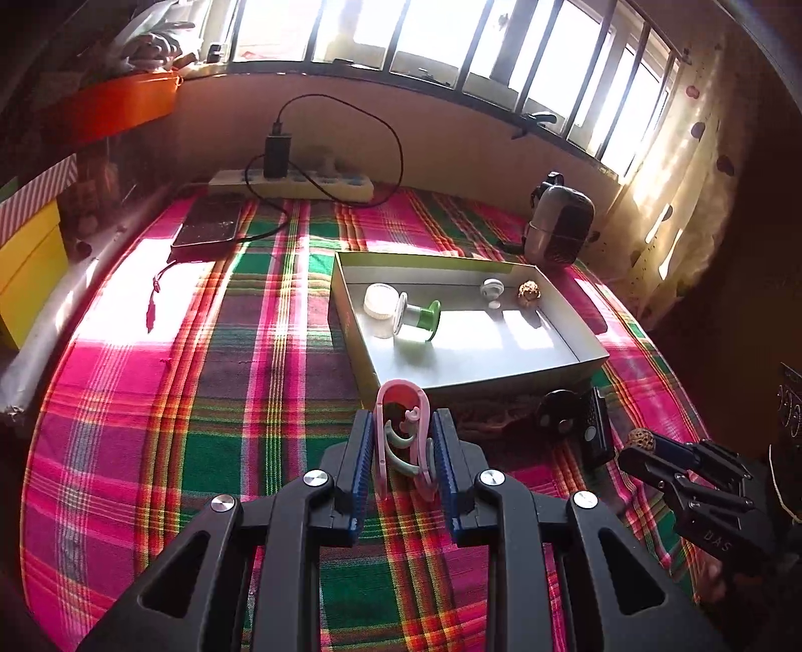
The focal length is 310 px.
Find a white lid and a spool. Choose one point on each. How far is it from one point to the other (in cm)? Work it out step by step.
White lid: pixel (380, 297), depth ~ 25.1 cm
Spool: pixel (413, 315), depth ~ 23.6 cm
Difference across the image ~ 3.1 cm
Depth difference = 25.1 - 23.6 = 1.5 cm
Straight-line distance = sqrt(difference across the image**2 + depth difference**2) = sqrt(3.1**2 + 1.5**2) = 3.4 cm
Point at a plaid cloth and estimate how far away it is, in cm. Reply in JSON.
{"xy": [238, 390], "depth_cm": 18.0}
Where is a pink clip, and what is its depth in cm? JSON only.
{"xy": [402, 392], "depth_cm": 12.3}
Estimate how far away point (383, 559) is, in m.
0.13
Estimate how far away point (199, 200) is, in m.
0.33
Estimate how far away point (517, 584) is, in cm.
4.1
